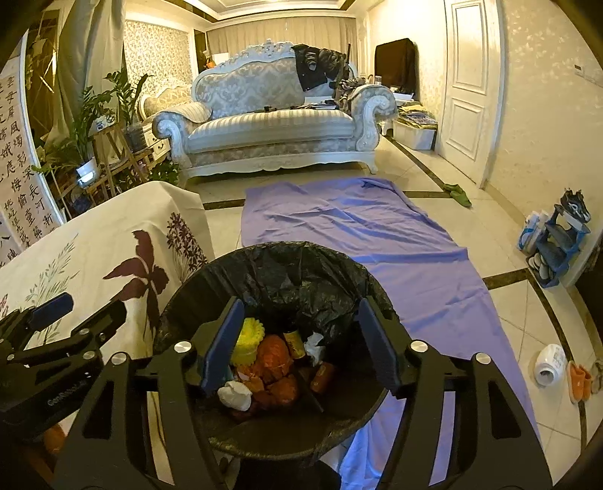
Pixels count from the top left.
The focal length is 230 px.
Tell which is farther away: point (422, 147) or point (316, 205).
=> point (422, 147)
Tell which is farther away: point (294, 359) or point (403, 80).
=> point (403, 80)
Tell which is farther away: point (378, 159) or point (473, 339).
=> point (378, 159)
